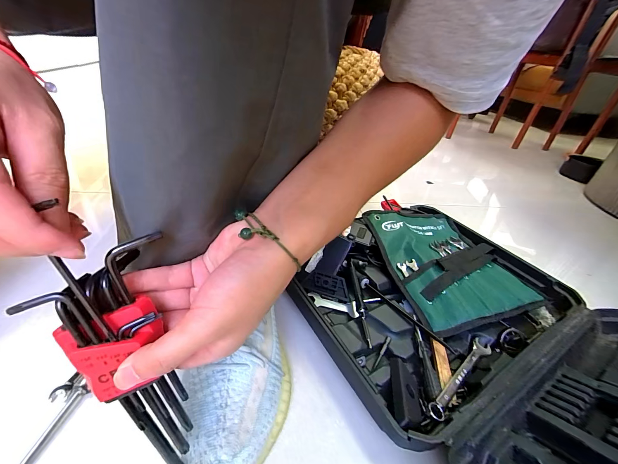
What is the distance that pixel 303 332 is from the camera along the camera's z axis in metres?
0.379

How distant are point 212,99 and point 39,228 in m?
0.102

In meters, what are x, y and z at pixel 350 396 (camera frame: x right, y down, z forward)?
(0.048, 0.190, 0.322)

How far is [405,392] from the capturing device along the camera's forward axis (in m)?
0.296

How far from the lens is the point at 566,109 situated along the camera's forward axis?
49.11 inches

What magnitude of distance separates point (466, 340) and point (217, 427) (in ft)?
1.083

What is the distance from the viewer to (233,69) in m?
0.150

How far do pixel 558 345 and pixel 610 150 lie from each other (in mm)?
966

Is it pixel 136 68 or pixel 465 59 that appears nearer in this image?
pixel 136 68

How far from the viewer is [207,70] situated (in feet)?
0.464

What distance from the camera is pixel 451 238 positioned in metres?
0.559

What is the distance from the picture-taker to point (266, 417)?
26.3 cm

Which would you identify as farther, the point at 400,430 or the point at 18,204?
the point at 400,430

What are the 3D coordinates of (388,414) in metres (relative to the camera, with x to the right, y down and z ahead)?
(0.077, 0.177, 0.270)

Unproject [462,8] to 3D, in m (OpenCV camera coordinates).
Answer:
(0.097, -0.141, 0.176)

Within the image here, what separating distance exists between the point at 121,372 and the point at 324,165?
0.607 feet

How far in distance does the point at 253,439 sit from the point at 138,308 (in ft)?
0.550

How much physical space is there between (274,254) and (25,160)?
0.134 metres

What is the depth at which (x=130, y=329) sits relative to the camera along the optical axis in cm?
16.8

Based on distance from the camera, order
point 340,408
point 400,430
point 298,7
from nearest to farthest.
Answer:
point 298,7
point 400,430
point 340,408

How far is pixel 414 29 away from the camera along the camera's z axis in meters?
0.199

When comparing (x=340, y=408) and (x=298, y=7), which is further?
(x=340, y=408)

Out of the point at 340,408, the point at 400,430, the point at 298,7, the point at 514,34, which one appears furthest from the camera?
the point at 340,408
